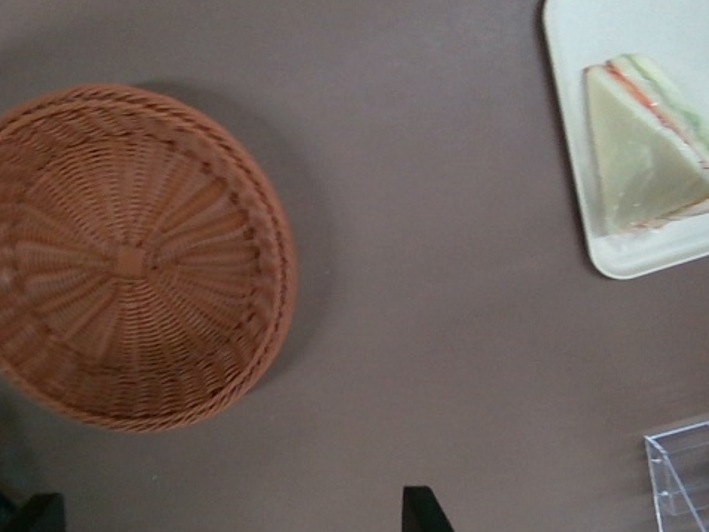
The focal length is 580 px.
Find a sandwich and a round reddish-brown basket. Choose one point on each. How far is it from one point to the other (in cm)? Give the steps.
Sandwich: at (663, 168), depth ≈ 47.7 cm
Round reddish-brown basket: at (119, 258), depth ≈ 51.2 cm
Gap across the image ≈ 47.1 cm
Depth gap = 51.2 - 47.7 = 3.5 cm
Distance = √(gap across the image² + depth gap²) = √(47.1² + 3.5²) = 47.2 cm
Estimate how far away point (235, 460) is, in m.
0.586
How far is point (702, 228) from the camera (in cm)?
51.5
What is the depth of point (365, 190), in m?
0.508
